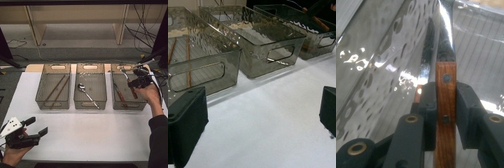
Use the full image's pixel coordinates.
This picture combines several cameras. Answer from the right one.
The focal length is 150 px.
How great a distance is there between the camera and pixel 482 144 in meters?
0.07

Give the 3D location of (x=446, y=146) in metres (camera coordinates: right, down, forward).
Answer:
(0.016, 0.036, 0.087)

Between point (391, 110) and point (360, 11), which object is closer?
point (360, 11)

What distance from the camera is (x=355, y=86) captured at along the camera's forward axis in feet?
0.45

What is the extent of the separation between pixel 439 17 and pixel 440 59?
25 mm

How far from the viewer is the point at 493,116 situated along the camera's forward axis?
0.216ft

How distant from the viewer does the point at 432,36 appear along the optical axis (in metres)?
0.22

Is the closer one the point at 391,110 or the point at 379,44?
the point at 379,44

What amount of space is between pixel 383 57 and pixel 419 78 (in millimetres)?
63

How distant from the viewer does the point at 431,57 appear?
0.689 ft

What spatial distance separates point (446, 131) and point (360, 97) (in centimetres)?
9.3

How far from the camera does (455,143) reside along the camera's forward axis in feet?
0.29

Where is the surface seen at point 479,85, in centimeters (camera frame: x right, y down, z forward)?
(7.7, 0.1, 19.3)

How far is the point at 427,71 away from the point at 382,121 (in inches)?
3.44

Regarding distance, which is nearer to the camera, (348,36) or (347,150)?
(347,150)

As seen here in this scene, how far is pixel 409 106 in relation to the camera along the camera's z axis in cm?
19.9

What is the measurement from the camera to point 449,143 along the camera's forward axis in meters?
0.09
